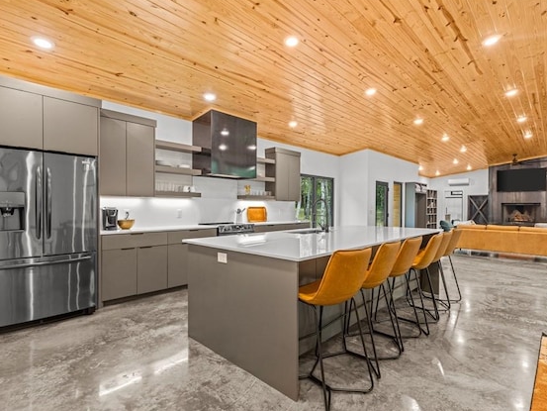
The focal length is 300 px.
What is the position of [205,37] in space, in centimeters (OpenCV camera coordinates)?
(-66, -164, 295)

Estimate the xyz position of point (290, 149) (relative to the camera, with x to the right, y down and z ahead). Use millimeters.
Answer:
(417, -1358, 7187)

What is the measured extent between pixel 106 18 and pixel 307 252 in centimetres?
263

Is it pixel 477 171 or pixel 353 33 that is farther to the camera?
pixel 477 171

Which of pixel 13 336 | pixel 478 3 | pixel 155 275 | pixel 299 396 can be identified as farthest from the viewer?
pixel 155 275

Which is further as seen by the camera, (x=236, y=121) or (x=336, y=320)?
(x=236, y=121)

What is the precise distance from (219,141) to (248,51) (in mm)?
1935

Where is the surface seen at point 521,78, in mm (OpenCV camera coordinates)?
(3445, -1754, 4006)

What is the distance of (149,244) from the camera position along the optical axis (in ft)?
13.6

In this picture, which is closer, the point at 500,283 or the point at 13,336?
the point at 13,336

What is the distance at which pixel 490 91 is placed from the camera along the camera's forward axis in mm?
4392

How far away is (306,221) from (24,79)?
209 inches

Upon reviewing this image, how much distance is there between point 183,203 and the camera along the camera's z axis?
5194 millimetres

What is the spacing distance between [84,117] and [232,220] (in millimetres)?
2988

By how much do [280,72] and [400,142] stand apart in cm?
475

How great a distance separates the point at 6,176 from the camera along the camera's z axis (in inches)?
120

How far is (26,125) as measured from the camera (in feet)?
10.5

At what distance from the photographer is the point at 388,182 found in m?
8.68

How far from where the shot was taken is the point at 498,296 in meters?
4.08

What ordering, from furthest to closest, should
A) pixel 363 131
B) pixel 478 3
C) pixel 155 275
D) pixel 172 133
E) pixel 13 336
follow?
pixel 363 131 > pixel 172 133 > pixel 155 275 > pixel 13 336 > pixel 478 3

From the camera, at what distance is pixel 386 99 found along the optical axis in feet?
15.2

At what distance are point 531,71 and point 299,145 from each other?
14.6 ft

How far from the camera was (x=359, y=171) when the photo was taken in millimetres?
7955
